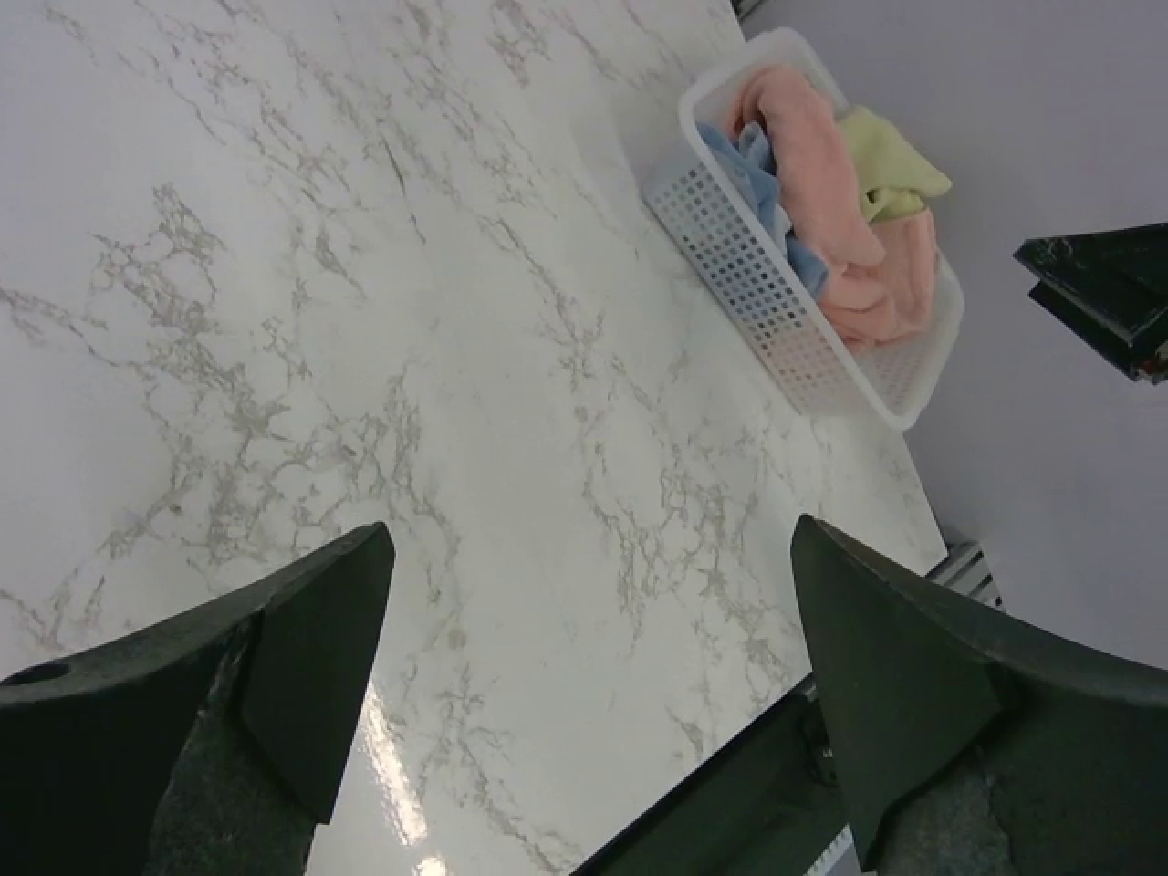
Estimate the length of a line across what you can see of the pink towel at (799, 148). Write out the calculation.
Actual size ≈ 20.5 cm
Edge pixels: (752, 77), (875, 263)
Size in pixels = sqrt((875 - 752)^2 + (263 - 77)^2) = 223 px
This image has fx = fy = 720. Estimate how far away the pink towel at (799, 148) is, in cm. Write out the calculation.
Distance from the camera = focal length * actual size / size in pixels = 720 * 20.5 / 223 = 66.2 cm
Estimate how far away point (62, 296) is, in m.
0.370
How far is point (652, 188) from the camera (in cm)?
63.5
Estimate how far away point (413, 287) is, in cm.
49.4
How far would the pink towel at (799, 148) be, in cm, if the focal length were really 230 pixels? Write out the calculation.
Distance from the camera = focal length * actual size / size in pixels = 230 * 20.5 / 223 = 21.1 cm
